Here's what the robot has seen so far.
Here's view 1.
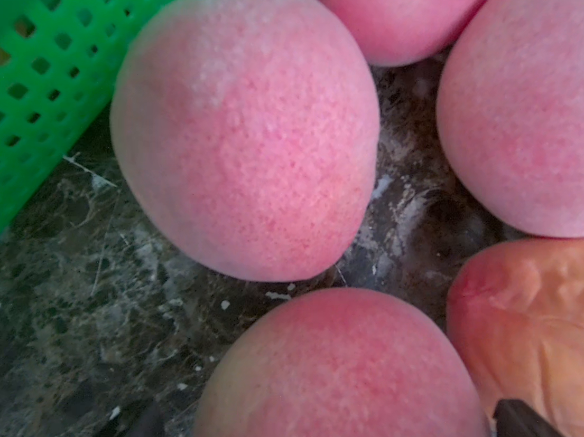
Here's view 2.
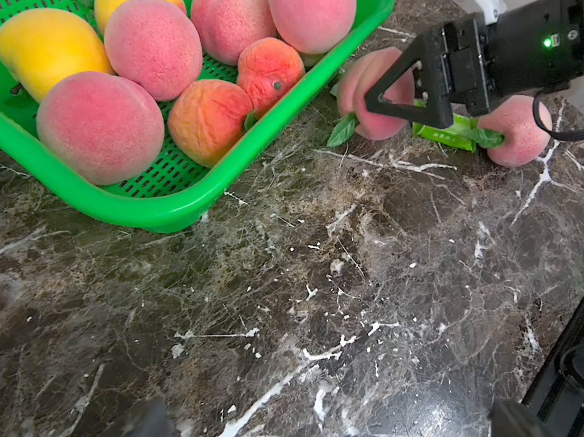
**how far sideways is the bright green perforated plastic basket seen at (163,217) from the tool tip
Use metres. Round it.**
0.10 m left.

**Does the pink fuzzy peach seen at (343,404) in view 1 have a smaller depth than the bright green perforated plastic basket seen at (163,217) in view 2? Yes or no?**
Yes.

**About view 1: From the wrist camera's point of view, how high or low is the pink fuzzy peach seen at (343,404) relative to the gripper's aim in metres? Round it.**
0.02 m up.

